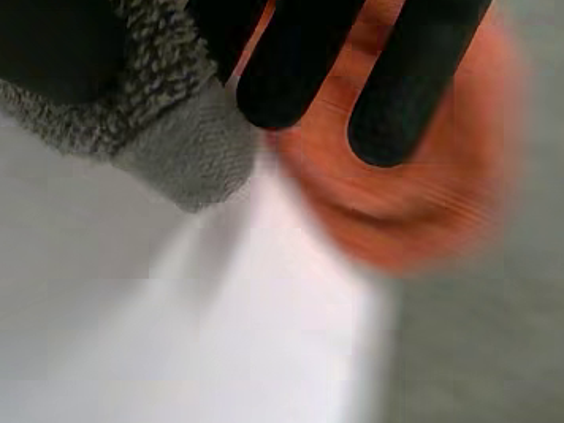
**Note to self: check how much farther pixel (304, 228) is from the camera than pixel (238, 419). A rough figure will do.**
approx. 41 mm

**For this image, is the camera closer to pixel (355, 260) or not, when compared with pixel (19, 366)?**
no

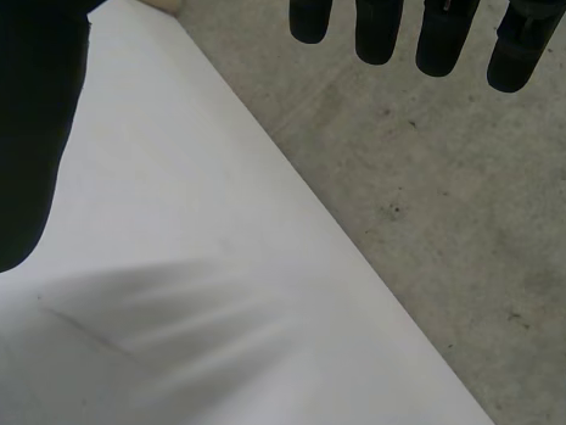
**Note to self: check how much farther pixel (401, 316) is from the camera than pixel (357, 296). A rough figure will do.**
approx. 87 mm

**For this image, is the camera closer to pixel (274, 413) or not, when compared with pixel (332, 240)?**
yes

